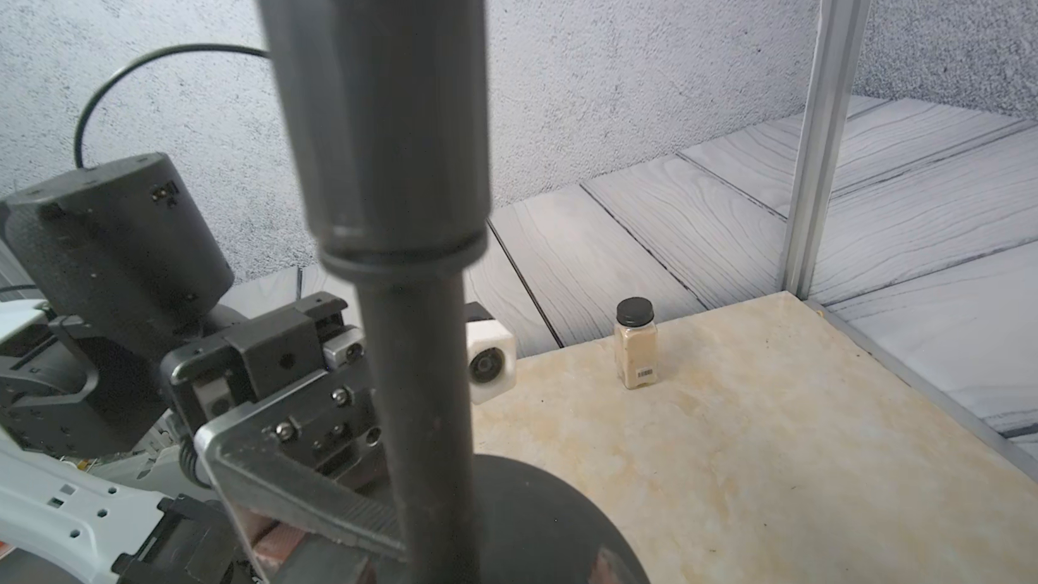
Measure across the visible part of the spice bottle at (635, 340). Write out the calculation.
Real size ≈ 11.2 cm
Edge pixels: (635, 297), (636, 387)
Apparent size = √((636 - 635)² + (387 - 297)²) = 90 px
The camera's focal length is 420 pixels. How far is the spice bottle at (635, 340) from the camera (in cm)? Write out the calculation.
Depth = focal length × real size / apparent size = 420 × 11.2 / 90 = 52.3 cm
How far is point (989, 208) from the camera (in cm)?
39.4
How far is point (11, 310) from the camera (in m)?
0.235
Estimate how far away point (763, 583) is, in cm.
35.9
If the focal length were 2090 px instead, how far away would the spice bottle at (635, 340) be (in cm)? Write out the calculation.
Depth = focal length × real size / apparent size = 2090 × 11.2 / 90 = 260.1 cm
